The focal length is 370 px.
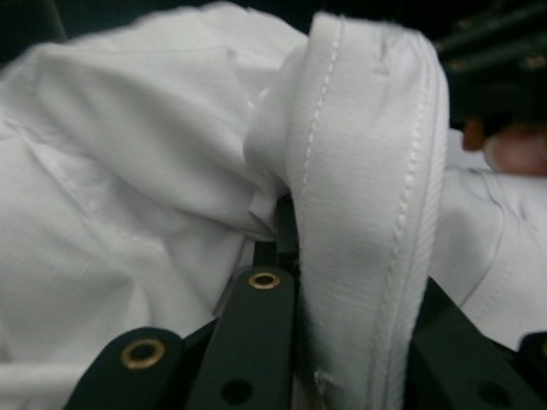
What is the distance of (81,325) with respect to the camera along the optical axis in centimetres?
14.7

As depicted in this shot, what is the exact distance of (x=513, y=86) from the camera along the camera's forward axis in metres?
0.12

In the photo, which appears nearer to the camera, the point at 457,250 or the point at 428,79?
the point at 428,79

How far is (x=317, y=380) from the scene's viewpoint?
7.7 centimetres

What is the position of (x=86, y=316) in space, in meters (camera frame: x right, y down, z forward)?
(-0.075, 0.045, 0.148)

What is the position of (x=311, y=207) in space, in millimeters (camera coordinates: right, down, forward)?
(8, 1, 75)

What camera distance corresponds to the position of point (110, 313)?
0.491ft

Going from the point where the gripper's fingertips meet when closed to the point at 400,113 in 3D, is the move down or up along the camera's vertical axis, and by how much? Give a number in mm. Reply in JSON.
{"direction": "up", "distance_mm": 25}

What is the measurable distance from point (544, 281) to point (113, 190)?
16.4 centimetres

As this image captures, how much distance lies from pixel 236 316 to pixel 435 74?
6.1cm

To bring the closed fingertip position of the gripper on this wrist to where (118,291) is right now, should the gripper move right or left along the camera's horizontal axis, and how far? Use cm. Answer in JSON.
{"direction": "left", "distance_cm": 7.4}

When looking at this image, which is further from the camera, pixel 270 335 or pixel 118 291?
pixel 118 291

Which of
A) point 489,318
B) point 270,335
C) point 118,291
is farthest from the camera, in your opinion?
point 118,291

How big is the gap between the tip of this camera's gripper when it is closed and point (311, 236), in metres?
0.04

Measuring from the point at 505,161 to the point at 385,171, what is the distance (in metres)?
0.09

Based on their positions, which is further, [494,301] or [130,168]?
[130,168]

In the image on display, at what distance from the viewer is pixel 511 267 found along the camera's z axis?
10.4 cm

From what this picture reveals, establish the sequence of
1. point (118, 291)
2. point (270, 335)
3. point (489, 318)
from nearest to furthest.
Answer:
1. point (270, 335)
2. point (489, 318)
3. point (118, 291)

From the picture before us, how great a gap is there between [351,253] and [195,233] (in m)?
0.11

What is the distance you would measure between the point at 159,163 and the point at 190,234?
34 millimetres

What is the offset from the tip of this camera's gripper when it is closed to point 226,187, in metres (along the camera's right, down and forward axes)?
(-0.030, -0.015, 0.039)

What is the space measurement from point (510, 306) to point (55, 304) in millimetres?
156

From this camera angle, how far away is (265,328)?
63mm

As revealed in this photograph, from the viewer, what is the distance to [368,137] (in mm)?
71

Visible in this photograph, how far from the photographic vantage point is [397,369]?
0.214 ft

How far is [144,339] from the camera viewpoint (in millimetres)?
63

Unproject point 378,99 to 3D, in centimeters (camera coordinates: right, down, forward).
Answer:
(2.1, -2.1, 7.3)
